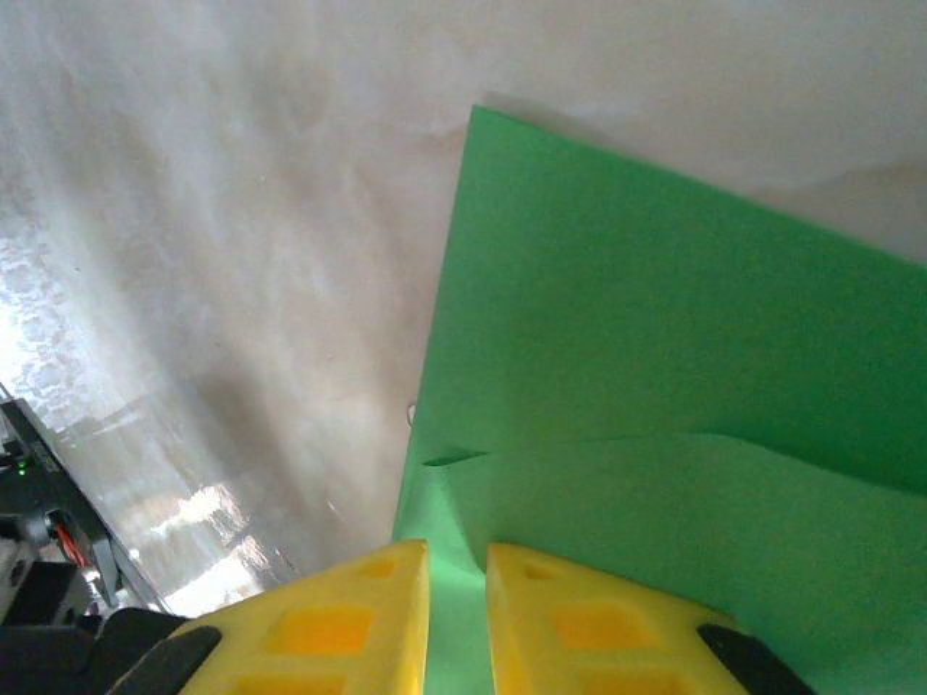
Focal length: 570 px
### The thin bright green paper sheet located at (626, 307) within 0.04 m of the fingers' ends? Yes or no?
no

